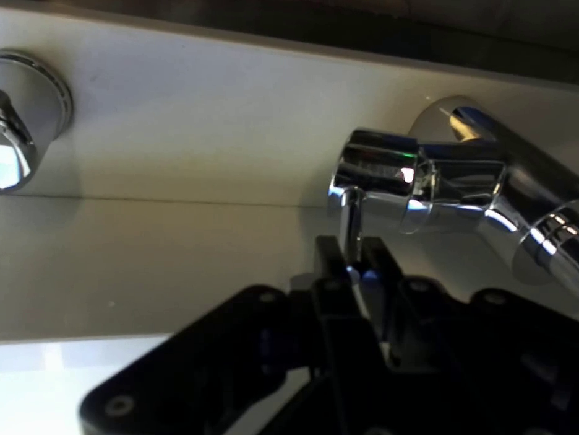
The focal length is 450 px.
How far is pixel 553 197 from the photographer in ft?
0.695

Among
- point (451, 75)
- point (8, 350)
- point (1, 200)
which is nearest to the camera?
point (8, 350)

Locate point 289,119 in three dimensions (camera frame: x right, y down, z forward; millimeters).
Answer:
(0, -56, 260)

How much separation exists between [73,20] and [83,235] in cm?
10.3

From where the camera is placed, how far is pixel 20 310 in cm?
18.5

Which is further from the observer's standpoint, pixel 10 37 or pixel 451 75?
pixel 451 75

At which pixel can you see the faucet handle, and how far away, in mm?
(352,219), 204 mm

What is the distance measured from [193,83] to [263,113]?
4.2 cm

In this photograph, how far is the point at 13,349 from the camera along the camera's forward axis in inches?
6.85

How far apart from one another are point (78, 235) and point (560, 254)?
22.8 centimetres

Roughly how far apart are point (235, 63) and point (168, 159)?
2.57 inches

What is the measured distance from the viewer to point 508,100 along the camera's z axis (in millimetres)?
297

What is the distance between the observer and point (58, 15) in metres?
0.199

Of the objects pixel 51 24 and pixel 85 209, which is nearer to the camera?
pixel 51 24

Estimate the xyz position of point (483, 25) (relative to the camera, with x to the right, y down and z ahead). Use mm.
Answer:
(185, -183, 446)

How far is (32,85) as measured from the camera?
0.628ft

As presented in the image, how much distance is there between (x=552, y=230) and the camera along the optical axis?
0.207m

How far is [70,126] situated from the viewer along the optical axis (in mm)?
227
